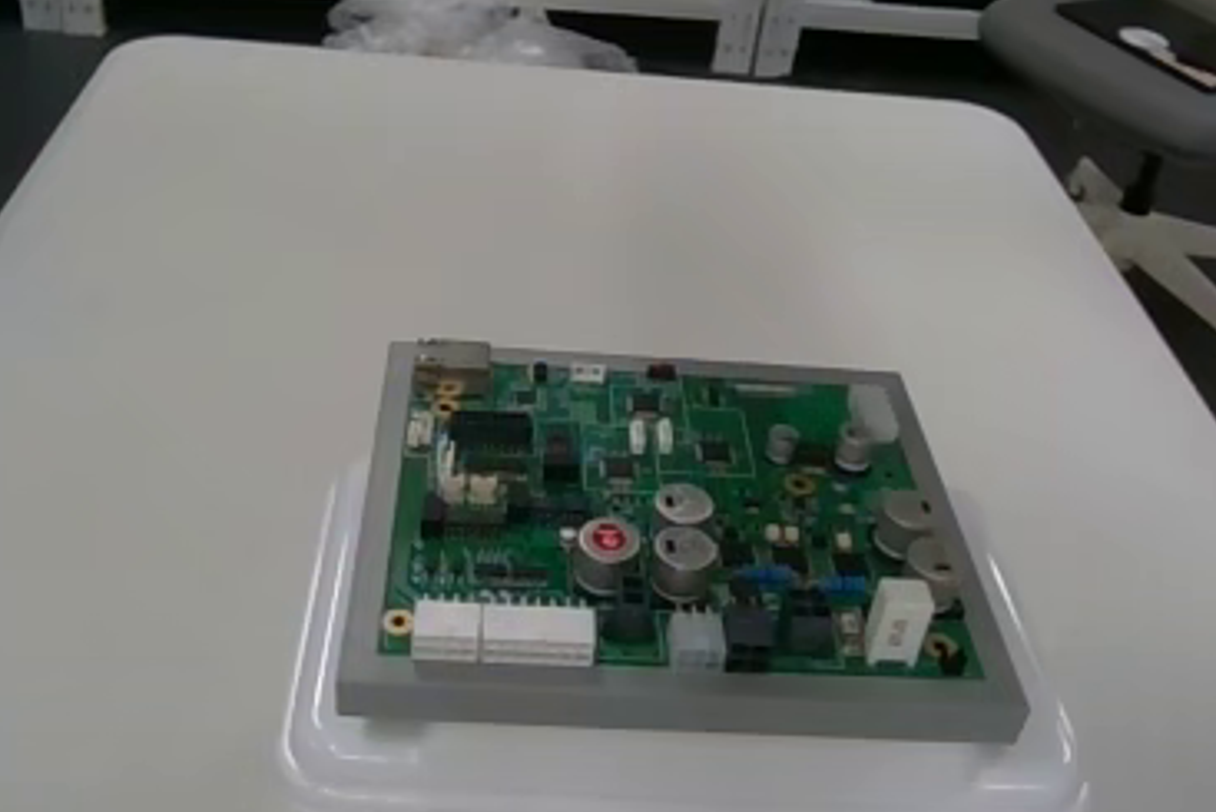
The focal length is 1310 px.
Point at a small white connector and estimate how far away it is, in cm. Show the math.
Position in the image: (899, 618)
Opposite edges: (899, 578), (899, 664)
Span in pixels = 664 - 578 = 86 px
Physical span ≈ 2.6 cm
Depth = focal length · physical span / span in pixels = 1310 · 2.6 / 86 = 39.6 cm
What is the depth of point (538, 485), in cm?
42.8
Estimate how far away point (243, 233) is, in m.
0.816
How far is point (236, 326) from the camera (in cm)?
73.2
